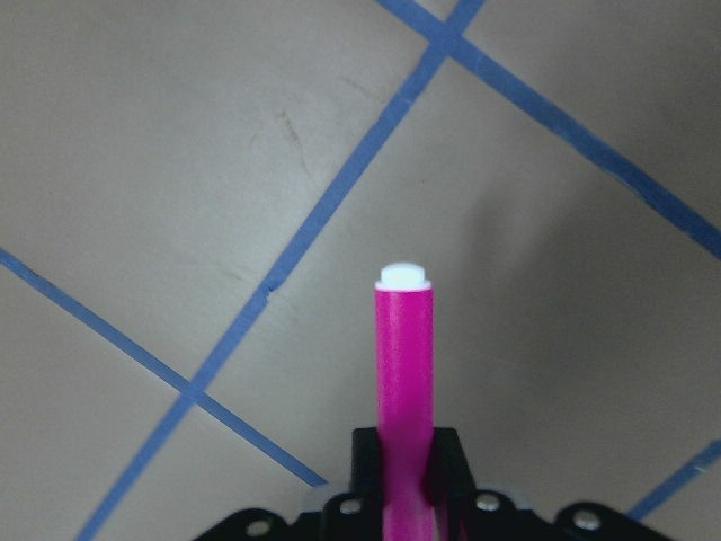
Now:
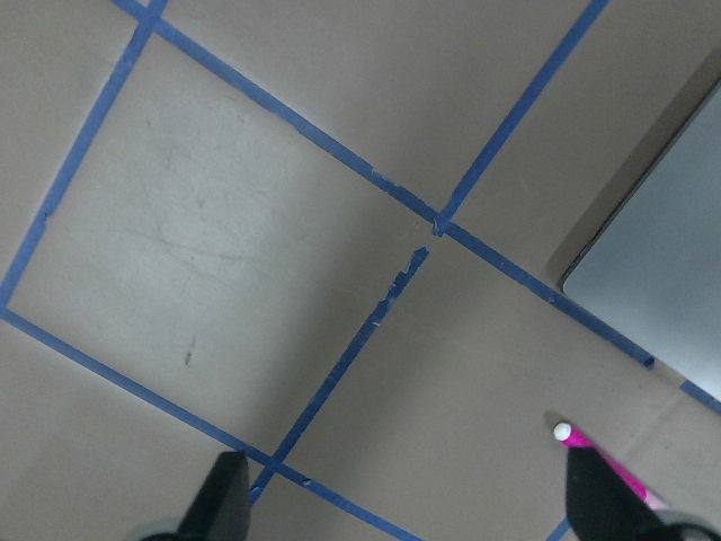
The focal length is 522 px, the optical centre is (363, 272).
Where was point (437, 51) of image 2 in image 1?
out of view
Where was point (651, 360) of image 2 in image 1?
out of view
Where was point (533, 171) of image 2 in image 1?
out of view
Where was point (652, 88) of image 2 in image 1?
out of view
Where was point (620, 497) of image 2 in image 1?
on the gripper
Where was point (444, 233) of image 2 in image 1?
out of view
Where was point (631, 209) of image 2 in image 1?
out of view
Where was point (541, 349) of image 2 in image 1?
out of view
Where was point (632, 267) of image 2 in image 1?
out of view
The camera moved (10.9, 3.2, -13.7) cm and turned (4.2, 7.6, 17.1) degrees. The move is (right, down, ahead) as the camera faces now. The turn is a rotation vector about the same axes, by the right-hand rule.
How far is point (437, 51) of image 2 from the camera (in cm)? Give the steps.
Same point in image 1: out of view, so can't triangulate
Depth ≈ 38.2 cm
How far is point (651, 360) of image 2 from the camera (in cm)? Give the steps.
Same point in image 1: out of view, so can't triangulate
Depth ≈ 44.1 cm
